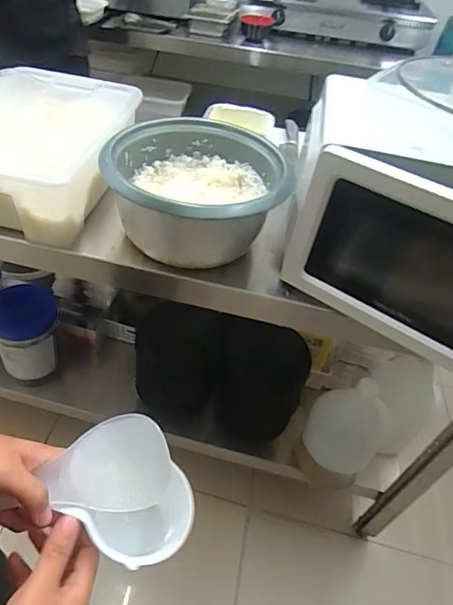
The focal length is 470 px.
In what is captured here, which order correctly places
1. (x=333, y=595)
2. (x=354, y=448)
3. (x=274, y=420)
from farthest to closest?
1. (x=333, y=595)
2. (x=274, y=420)
3. (x=354, y=448)

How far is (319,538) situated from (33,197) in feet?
3.666

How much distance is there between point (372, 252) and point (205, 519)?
2.719 feet

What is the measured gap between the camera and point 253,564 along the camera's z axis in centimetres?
119.6

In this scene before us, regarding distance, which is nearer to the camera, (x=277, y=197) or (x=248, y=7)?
(x=277, y=197)

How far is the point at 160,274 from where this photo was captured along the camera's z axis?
0.752 meters

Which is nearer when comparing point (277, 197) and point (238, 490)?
point (277, 197)

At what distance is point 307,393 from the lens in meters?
1.260

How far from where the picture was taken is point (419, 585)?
1.236 meters

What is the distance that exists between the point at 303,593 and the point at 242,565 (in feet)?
0.573

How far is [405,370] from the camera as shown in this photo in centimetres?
112.9

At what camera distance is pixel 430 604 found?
1216mm

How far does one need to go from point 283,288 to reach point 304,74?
4.352 feet

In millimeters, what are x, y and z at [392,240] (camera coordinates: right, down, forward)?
(226, -87, 679)

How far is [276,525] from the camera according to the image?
1.268 meters

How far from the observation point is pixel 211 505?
4.035 ft

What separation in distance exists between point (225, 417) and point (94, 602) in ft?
1.648

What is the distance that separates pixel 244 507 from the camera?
1.258m

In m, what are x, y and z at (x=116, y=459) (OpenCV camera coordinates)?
(-0.088, 0.124, 0.368)

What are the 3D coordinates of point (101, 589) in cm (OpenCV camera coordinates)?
(-29.1, 65.6, 106.7)

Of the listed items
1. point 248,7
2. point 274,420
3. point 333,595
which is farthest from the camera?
point 248,7

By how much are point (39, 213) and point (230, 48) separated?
1262 millimetres

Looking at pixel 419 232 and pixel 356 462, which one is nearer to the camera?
pixel 419 232
